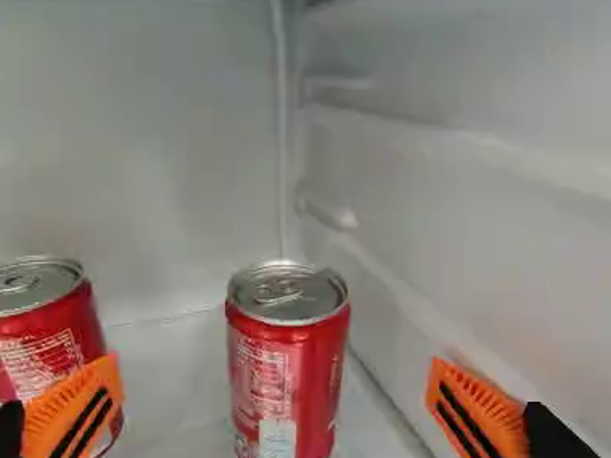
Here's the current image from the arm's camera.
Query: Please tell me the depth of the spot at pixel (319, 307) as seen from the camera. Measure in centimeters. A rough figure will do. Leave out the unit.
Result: 16
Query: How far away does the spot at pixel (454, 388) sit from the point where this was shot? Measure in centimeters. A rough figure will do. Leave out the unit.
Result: 15
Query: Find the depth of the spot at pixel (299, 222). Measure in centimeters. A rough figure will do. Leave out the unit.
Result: 36
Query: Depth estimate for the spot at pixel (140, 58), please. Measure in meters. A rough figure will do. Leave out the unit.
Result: 0.29
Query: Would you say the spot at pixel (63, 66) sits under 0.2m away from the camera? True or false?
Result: false
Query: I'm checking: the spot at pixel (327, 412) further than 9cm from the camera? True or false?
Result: true
